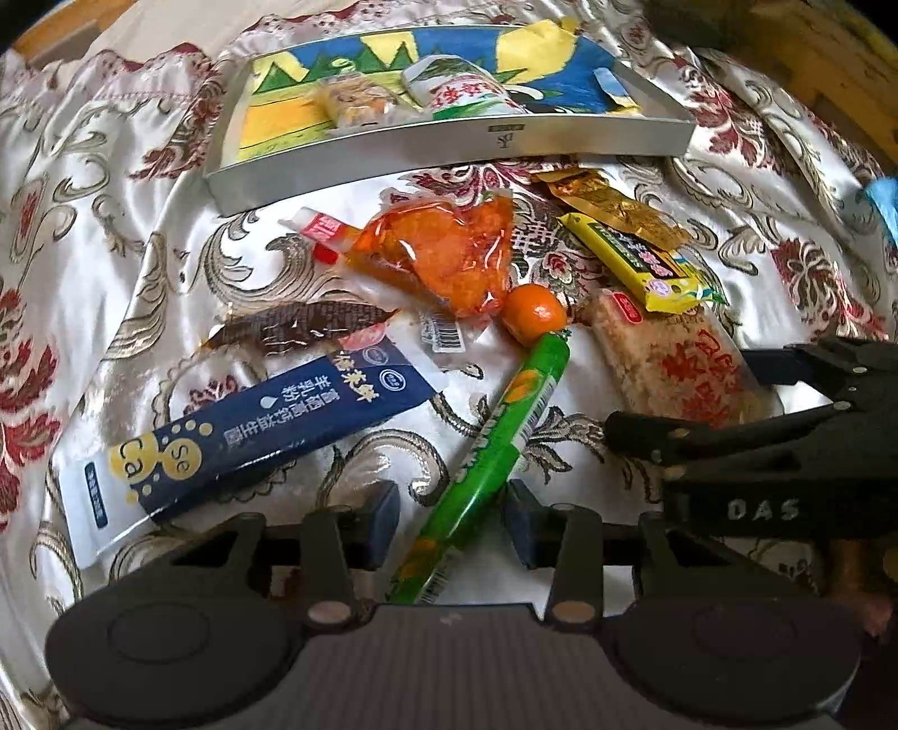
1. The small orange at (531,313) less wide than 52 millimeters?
yes
